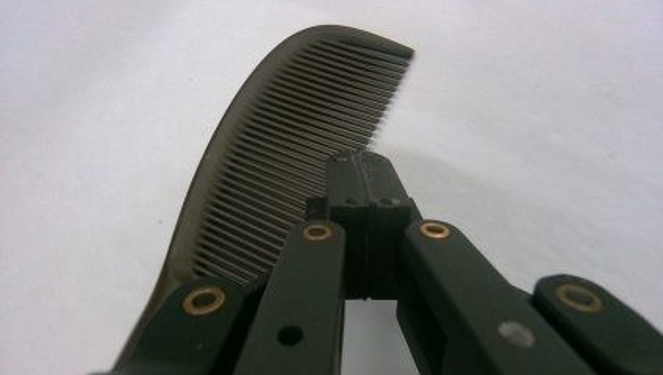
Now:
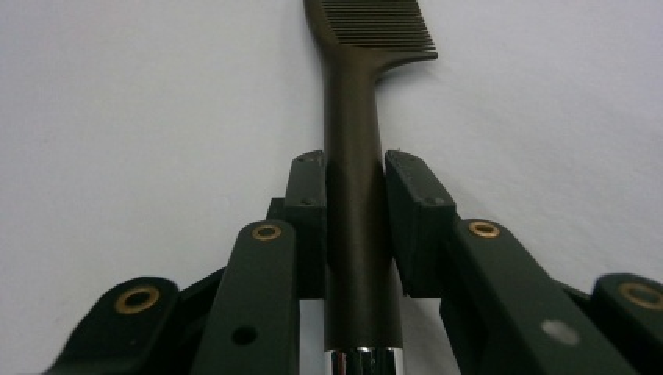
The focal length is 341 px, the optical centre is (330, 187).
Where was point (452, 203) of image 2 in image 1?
on the gripper
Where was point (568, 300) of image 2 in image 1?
on the gripper
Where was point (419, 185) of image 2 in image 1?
on the gripper
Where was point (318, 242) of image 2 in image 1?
on the gripper
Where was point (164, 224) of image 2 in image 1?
out of view
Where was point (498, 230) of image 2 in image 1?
on the gripper
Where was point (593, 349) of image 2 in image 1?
on the gripper
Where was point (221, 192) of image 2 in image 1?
out of view
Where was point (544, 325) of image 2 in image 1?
on the gripper
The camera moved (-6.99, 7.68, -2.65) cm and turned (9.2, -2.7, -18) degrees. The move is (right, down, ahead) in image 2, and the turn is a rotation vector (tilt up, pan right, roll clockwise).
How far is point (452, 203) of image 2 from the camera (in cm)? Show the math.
Match in image 1: it moves with the camera, so can't triangulate
Depth by eye ≈ 7.0 cm
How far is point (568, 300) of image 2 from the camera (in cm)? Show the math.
Match in image 1: it moves with the camera, so can't triangulate
Depth by eye ≈ 5.1 cm
